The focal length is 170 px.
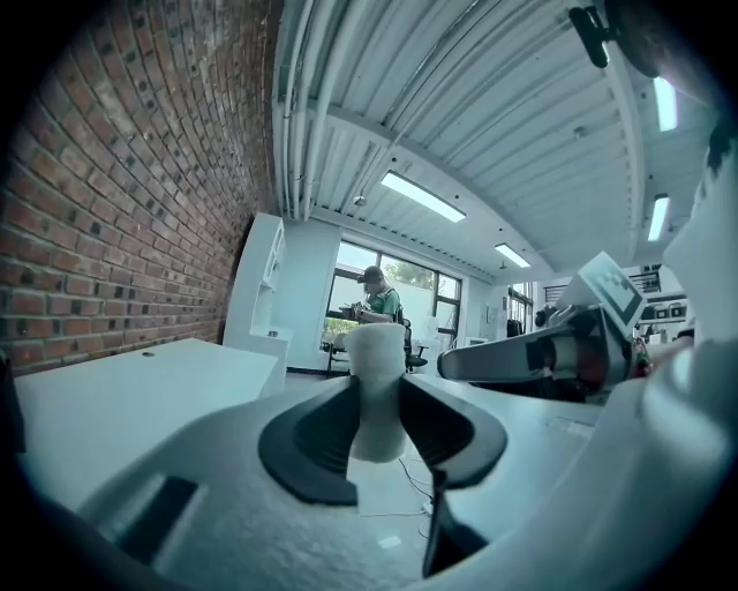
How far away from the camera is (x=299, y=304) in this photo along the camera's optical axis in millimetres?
2709

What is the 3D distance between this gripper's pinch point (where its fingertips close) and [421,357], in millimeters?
3499

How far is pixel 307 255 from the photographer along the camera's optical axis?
2839 mm

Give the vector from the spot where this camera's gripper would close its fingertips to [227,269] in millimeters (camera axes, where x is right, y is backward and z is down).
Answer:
(-1304, -1143, -246)

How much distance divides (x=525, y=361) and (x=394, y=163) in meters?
2.33

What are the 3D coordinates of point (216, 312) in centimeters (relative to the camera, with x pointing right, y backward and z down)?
(-134.7, -116.5, 17.7)

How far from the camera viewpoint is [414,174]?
1.95 metres

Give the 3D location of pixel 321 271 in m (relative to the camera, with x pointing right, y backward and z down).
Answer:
(-0.934, -2.920, -0.341)

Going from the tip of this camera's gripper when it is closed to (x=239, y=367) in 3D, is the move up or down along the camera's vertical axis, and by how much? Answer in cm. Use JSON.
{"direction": "down", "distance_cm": 31.2}

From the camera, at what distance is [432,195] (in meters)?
1.78

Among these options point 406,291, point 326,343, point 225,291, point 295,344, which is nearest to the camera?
point 225,291

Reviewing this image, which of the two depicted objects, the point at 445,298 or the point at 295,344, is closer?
the point at 295,344

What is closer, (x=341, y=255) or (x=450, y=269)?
(x=341, y=255)

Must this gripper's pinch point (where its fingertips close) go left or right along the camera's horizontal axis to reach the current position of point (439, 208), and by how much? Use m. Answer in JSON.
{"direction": "right", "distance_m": 0.792}

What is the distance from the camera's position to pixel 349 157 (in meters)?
1.84

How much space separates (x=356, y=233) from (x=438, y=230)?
158.1 cm

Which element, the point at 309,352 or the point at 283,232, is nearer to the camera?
the point at 283,232

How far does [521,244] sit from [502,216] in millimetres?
1306

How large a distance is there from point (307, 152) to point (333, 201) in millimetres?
1209

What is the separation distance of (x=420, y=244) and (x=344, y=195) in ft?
6.41

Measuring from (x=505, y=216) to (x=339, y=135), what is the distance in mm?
2430

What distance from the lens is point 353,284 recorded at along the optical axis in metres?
3.40

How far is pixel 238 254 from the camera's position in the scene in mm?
1405

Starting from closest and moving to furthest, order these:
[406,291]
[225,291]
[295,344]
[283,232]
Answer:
[225,291] → [283,232] → [295,344] → [406,291]

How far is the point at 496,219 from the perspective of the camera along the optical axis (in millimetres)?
2065

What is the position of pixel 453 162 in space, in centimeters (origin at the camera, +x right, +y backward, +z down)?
(90.5, -162.4, -149.0)

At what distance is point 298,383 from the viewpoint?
2.17m
